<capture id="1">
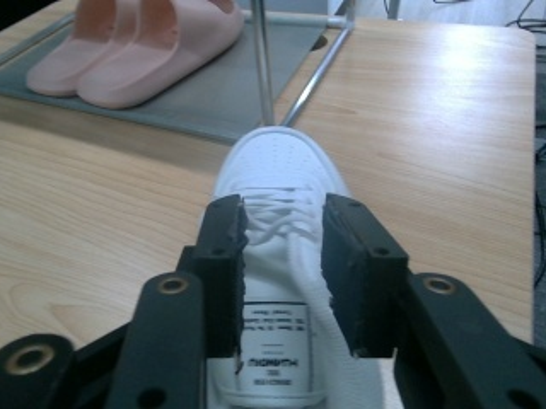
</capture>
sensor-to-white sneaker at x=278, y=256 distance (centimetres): 17.6
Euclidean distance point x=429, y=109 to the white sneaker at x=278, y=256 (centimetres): 26.7
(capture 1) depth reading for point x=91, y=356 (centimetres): 6.1
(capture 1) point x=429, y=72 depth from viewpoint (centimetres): 40.8
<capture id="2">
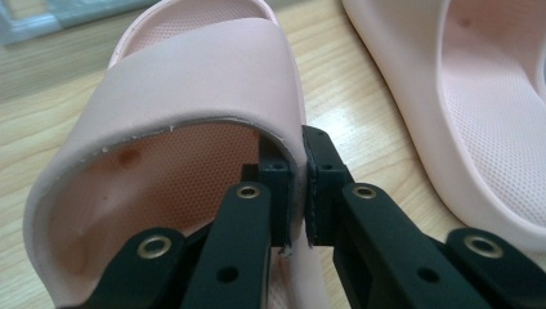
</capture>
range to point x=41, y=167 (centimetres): 14.5
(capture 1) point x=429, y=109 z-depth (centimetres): 36.6
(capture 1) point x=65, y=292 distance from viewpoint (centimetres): 26.3
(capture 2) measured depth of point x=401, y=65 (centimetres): 18.4
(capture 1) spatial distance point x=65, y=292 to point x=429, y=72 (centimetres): 40.8
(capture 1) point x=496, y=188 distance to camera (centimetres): 29.5
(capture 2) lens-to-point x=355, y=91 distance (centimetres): 19.8
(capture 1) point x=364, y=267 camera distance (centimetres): 7.7
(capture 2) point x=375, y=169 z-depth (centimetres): 17.1
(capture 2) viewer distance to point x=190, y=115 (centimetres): 8.3
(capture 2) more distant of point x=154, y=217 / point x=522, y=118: point x=522, y=118
